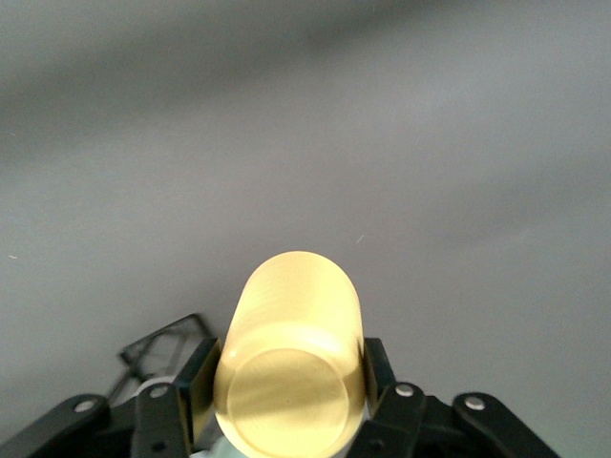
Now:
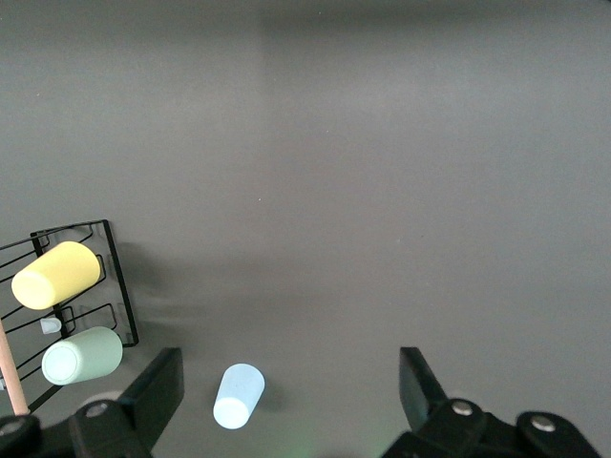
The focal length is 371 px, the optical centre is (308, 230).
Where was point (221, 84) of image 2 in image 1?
[282, 124]
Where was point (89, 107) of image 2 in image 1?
[139, 198]
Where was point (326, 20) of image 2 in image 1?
[383, 11]
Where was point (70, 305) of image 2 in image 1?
hidden
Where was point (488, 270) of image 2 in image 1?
out of view
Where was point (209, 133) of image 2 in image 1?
[284, 182]
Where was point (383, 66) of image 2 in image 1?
[463, 43]
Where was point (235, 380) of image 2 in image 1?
hidden
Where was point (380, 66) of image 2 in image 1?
[460, 44]
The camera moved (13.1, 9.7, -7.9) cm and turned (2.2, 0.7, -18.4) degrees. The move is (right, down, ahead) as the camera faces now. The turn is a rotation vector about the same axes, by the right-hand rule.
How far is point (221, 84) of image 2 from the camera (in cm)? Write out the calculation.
Match in image 1: (282, 124)
Lens distortion: small
With the camera's turn undone = (282, 124) rotated by (-2.2, -0.7, 18.4) degrees = (310, 136)
Parallax in x = 310 - 221 = 89 px
Pixels from centre = 310 - 308 = 2 px
Depth = (focal length * move right - pixels from centre * move ahead) / parallax = (371 * 13.1 - 2 * (-7.9)) / 89 = (4860.1 - (-15.8)) / 89 = 4875.9 / 89 = 54.8 cm
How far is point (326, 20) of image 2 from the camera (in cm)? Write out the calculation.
Match in image 1: (383, 11)
Lens distortion: small
With the camera's turn undone = (383, 11) rotated by (-2.2, -0.7, 18.4) degrees = (438, 63)
Parallax in x = 438 - 326 = 112 px
Pixels from centre = 438 - 308 = 130 px
Depth = (focal length * move right - pixels from centre * move ahead) / parallax = (371 * 13.1 - 130 * (-7.9)) / 112 = (4860.1 - (-1027)) / 112 = 5887.1 / 112 = 52.6 cm
